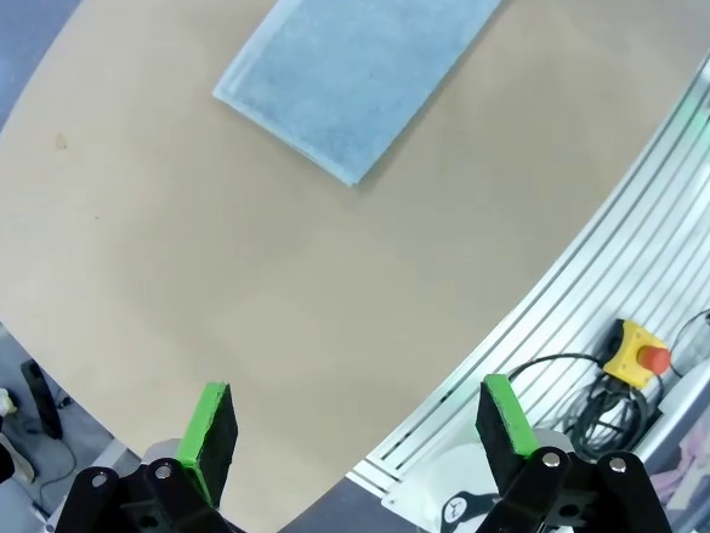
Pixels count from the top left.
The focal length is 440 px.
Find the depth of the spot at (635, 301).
Depth: 573 mm.
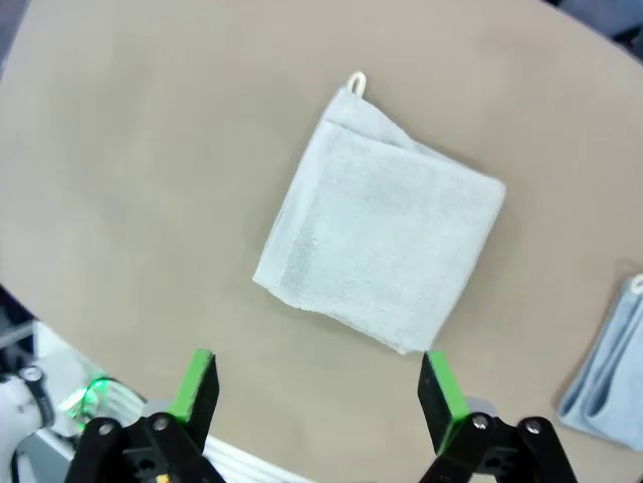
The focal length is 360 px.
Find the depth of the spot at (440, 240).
Depth: 292 mm.
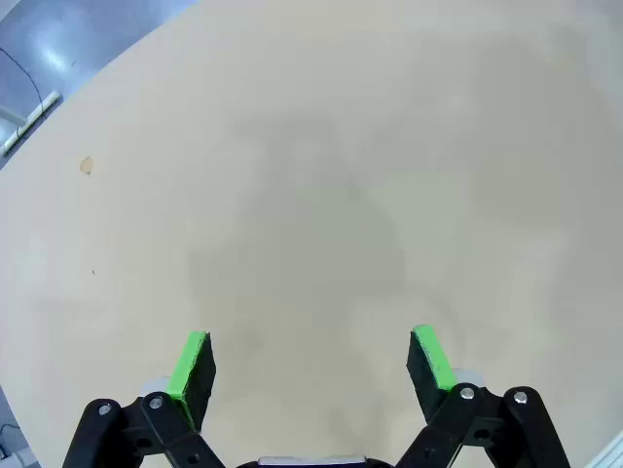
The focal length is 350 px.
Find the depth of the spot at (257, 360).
Depth: 253 mm.
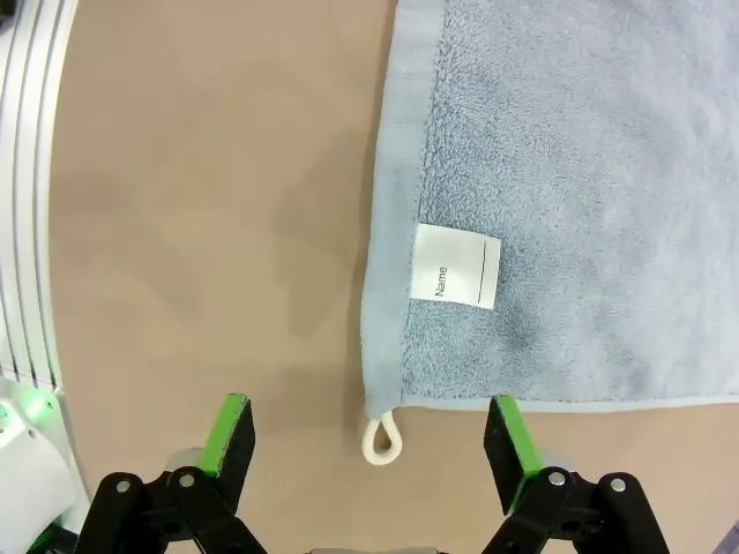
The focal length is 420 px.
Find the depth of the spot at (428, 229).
Depth: 159 mm.
